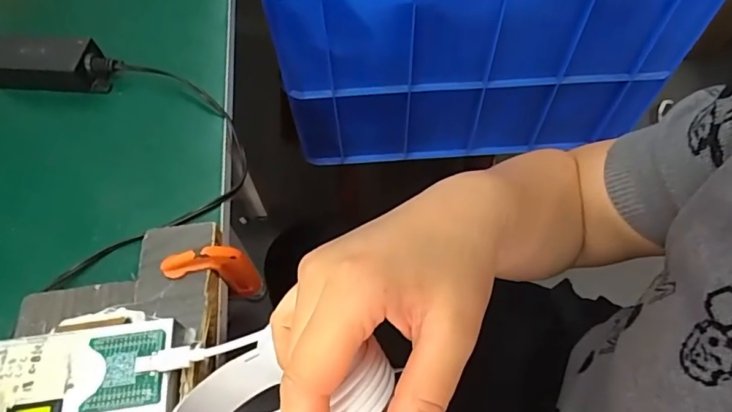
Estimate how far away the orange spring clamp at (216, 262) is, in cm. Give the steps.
Edges: (160, 263), (262, 289)
True span ≈ 7.6 cm
Span in the image = √((262 − 160)² + (289 − 263)²) = 105 px
Focal length ≈ 490 px
Distance from the camera = focal length × true span / span in the image = 490 × 7.6 / 105 = 35.5 cm
